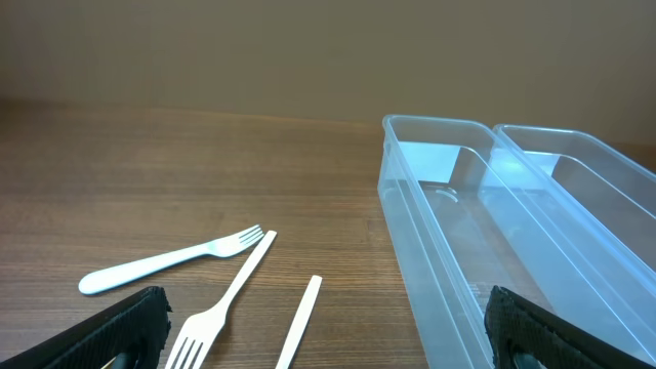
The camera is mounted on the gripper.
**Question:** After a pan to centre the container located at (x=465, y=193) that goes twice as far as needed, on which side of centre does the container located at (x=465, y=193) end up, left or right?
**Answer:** Left.

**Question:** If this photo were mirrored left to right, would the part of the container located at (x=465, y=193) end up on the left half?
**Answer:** Yes.

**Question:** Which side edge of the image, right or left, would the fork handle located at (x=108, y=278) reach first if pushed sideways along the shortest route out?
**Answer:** Left.

